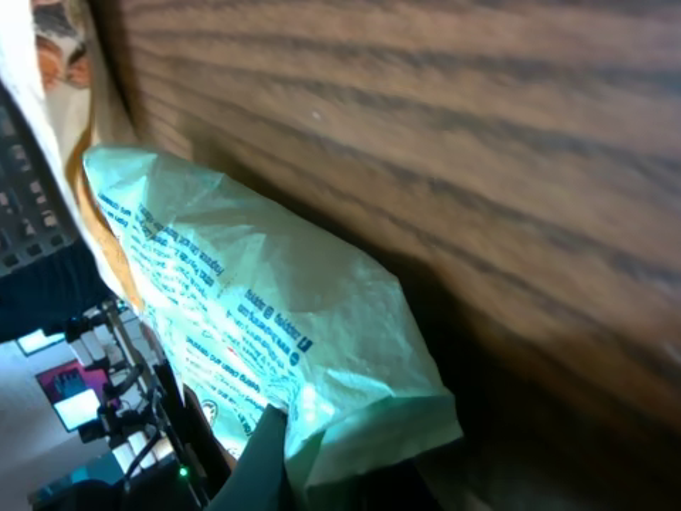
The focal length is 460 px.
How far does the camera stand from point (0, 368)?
2.824 metres

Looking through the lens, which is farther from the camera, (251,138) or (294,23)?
(251,138)

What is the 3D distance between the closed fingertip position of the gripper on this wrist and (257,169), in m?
0.057

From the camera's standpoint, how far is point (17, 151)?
1.440ft

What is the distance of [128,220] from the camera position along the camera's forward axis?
4.19 inches

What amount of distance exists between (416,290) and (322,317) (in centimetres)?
1.5

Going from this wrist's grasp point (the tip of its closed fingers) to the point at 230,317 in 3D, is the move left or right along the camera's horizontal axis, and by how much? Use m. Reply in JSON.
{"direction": "left", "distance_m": 0.020}

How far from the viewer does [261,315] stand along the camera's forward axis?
0.254 ft

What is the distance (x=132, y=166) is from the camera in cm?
10.8

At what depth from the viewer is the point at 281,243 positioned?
82 mm

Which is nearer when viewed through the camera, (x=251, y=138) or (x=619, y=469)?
(x=619, y=469)

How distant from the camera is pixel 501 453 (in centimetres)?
6.9

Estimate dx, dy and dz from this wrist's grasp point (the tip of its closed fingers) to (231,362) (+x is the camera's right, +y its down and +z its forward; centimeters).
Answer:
(-2.3, -1.2, 0.0)

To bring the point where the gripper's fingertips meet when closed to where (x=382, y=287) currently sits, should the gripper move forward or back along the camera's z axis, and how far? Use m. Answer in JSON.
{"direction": "back", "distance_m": 0.025}

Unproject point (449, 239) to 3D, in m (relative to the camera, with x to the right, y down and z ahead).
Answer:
(0.014, -0.002, 0.058)

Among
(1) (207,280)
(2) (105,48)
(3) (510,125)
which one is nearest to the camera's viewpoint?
(3) (510,125)

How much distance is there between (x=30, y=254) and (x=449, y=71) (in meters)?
0.568

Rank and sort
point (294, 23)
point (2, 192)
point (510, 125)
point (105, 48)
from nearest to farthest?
point (510, 125), point (294, 23), point (105, 48), point (2, 192)

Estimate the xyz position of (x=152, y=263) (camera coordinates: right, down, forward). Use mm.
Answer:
(-42, 2, 103)

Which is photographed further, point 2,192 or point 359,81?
point 2,192

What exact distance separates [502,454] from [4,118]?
1.667ft

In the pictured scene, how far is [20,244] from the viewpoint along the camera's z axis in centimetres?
48.4

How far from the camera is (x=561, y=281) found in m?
0.047

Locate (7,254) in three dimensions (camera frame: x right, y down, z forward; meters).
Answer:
(-0.348, -0.001, 0.479)

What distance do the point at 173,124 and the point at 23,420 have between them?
3570 mm
